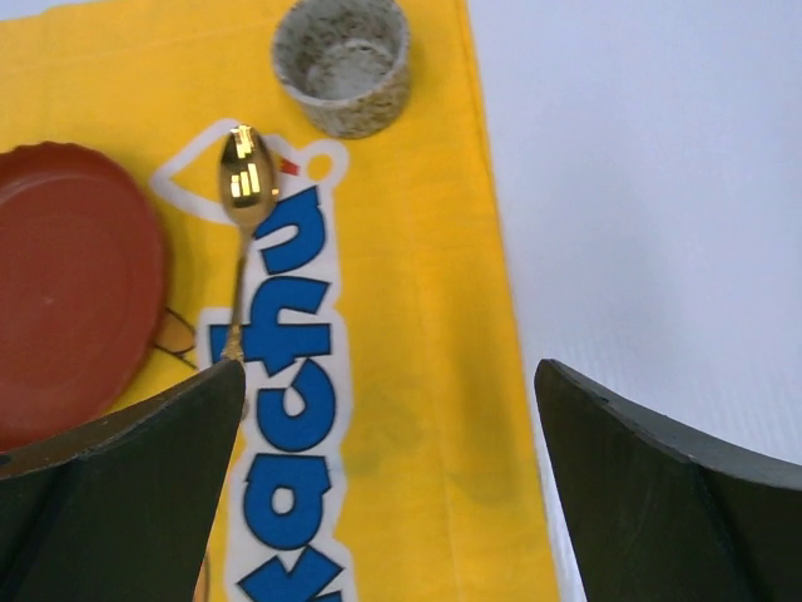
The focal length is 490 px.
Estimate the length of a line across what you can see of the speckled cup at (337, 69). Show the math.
True span: about 6.9 cm
Edges: (273, 69), (409, 69)
Span in the image = 409 - 273 = 136 px
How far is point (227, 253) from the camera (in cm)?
27.2
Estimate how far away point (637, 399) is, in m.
0.23
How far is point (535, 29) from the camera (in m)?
0.28
